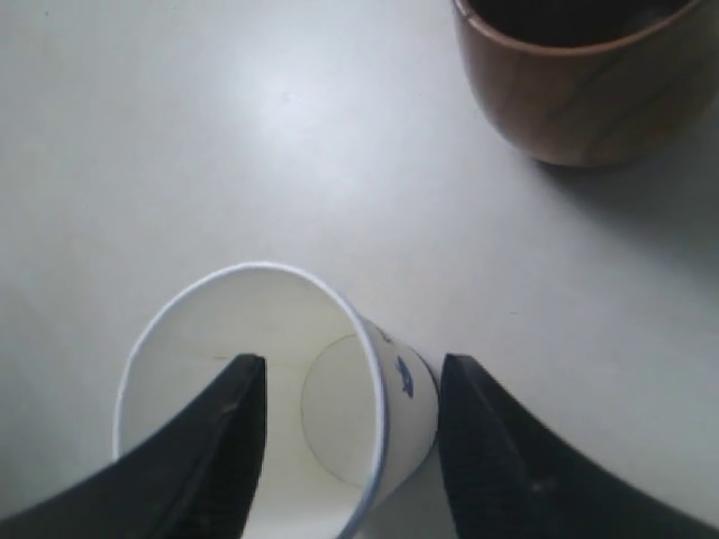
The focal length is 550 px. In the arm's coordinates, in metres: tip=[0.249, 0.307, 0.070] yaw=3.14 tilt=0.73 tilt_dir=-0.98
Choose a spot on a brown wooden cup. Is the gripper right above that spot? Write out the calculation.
Brown wooden cup: at (584, 94)
Spot straight below the gripper: (390, 391)
Gap right in the picture: about 0.050 m
Gap up in the picture: about 0.072 m
Picture right, in the arm's axes = (cos(yaw), sin(yaw)) = (cos(3.14), sin(3.14)) = (-1.000, 0.002)
Picture up, in the arm's axes = (-sin(yaw), cos(yaw)) = (-0.002, -1.000)
Move = gap right * picture right + gap up * picture up = 0.050 * (-1.000, 0.002) + 0.072 * (-0.002, -1.000) = (-0.050, -0.072) m
Goal = tip + move = (0.249, 0.307) + (-0.050, -0.072) = (0.199, 0.235) m
Length of the move = sqrt((-0.050)^2 + (-0.072)^2) = 0.088 m
Lined up (within 0.02 m)? 0.088 >= 0.02, so no
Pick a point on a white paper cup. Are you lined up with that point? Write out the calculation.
White paper cup: at (215, 338)
Spot straight below the gripper: (390, 391)
Gap right in the picture: about -0.055 m
Gap up in the picture: about 0.014 m
Picture right, in the arm's axes = (cos(yaw), sin(yaw)) = (cos(3.14), sin(3.14)) = (-1.000, 0.002)
Picture up, in the arm's axes = (-sin(yaw), cos(yaw)) = (-0.002, -1.000)
Move = gap right * picture right + gap up * picture up = -0.055 * (-1.000, 0.002) + 0.014 * (-0.002, -1.000) = (0.055, -0.014) m
Goal = tip + move = (0.249, 0.307) + (0.055, -0.014) = (0.304, 0.293) m
Length of the move = sqrt(0.055^2 + (-0.014)^2) = 0.057 m
Lined up (within 0.02 m)? 0.057 >= 0.02, so no
